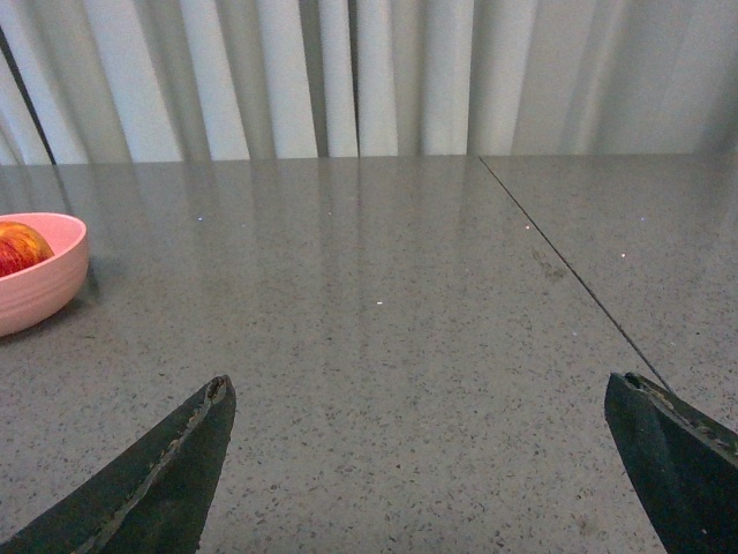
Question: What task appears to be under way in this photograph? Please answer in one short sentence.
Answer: The task is unclear, but it may involve handling the fruit in the pink bowl.

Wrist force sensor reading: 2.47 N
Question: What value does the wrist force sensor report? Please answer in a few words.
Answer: 2.47 N

Question: Camera distance of the bowl seen at (40, 283)?
Answer: 30 cm.

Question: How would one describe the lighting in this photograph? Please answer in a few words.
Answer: Fairly even and soft

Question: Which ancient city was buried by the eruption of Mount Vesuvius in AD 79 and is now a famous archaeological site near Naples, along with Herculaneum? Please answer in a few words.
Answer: Pompeii

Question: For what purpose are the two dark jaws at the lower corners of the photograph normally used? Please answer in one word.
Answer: Grasping

